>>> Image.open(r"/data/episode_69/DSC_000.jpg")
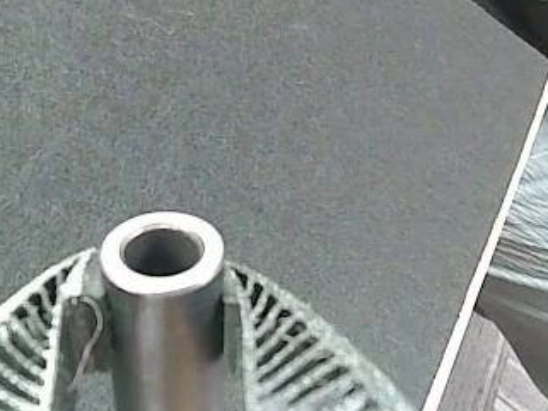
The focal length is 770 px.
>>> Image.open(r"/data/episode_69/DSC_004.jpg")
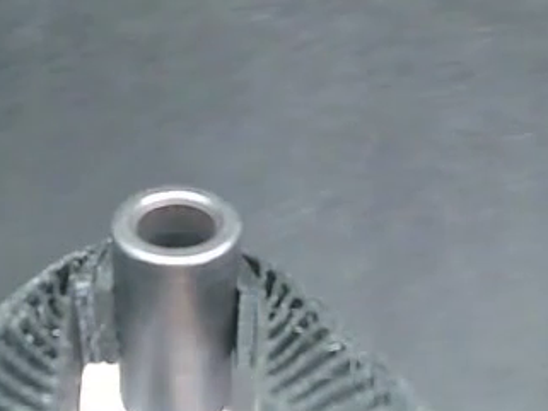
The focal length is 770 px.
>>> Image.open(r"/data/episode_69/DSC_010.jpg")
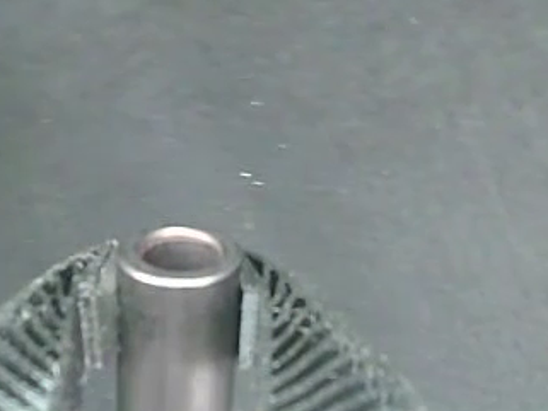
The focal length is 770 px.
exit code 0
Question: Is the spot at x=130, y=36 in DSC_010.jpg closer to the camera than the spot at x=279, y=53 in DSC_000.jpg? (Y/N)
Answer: Y.

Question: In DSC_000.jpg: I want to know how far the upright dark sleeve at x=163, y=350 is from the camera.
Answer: 0.124 m.

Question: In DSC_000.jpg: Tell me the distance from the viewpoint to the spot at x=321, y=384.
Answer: 0.103 m.

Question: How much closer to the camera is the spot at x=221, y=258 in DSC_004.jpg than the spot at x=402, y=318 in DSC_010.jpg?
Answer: 0.113 m.

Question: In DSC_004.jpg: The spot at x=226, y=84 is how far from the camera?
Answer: 0.214 m.

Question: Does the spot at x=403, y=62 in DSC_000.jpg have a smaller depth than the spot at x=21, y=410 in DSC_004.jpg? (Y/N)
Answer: N.

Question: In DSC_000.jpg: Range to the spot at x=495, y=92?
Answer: 0.408 m.

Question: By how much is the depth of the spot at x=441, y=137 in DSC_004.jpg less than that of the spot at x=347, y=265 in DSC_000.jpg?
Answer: 0.075 m.

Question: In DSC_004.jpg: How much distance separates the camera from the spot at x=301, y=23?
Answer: 0.216 m.

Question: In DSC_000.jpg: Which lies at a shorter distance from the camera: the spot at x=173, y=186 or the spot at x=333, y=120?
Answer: The spot at x=173, y=186.

